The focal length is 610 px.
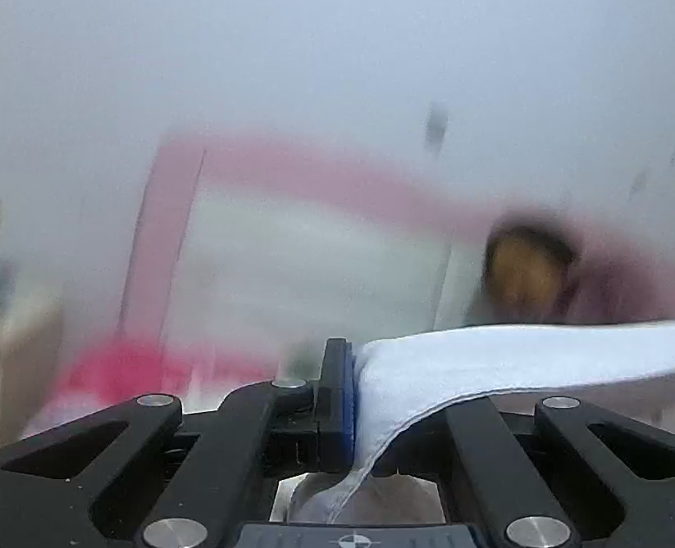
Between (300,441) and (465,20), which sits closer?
(300,441)

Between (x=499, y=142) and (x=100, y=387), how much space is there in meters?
1.122

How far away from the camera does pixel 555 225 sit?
130.1cm

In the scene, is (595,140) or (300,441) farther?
(595,140)

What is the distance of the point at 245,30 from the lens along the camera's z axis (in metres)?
1.441

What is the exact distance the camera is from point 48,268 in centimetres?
149.7

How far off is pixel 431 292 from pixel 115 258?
2.609 ft

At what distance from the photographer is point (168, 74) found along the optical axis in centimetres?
143.9

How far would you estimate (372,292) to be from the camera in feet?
4.844

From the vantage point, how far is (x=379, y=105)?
4.912 feet

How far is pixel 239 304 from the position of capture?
4.754 feet

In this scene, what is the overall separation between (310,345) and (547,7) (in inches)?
42.47

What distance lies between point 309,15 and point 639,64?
93.0 cm

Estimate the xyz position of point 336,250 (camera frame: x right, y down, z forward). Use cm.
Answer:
(-0.2, -5.6, 146.8)

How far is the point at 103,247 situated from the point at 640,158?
146.7 centimetres

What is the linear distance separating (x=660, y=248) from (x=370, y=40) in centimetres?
100.2

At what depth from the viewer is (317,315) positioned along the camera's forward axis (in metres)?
1.463

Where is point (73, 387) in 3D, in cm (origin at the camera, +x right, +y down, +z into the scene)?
(-52.4, 23.5, 114.1)

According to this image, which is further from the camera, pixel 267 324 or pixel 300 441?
pixel 267 324

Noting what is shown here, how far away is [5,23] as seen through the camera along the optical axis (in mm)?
1368

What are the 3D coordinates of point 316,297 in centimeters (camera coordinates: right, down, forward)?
(-4.8, 5.6, 146.2)
